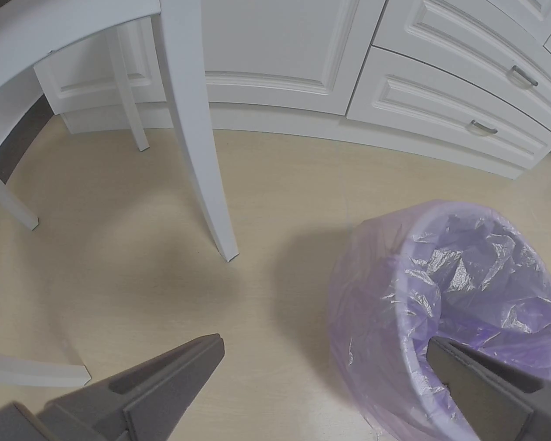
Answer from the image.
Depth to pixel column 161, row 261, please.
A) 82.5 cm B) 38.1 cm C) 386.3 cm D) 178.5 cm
B) 38.1 cm
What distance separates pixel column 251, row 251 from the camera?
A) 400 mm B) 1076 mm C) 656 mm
A) 400 mm
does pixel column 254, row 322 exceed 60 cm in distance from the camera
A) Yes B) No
B) No
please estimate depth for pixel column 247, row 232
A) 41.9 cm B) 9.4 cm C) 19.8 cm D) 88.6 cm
A) 41.9 cm
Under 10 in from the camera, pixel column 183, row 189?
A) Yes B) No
B) No
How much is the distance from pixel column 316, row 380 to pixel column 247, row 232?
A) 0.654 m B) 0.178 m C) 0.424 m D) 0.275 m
D) 0.275 m
